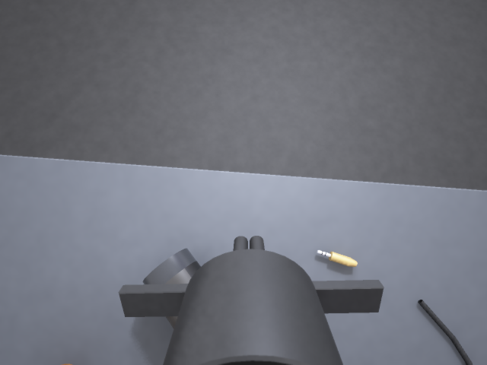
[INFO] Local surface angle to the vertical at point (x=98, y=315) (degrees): 90 deg
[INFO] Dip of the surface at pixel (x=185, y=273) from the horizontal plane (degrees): 33 deg
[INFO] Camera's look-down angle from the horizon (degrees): 72 deg
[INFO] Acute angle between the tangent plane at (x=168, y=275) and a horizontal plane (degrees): 4 deg
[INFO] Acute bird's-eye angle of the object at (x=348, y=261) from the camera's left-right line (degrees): 18 deg
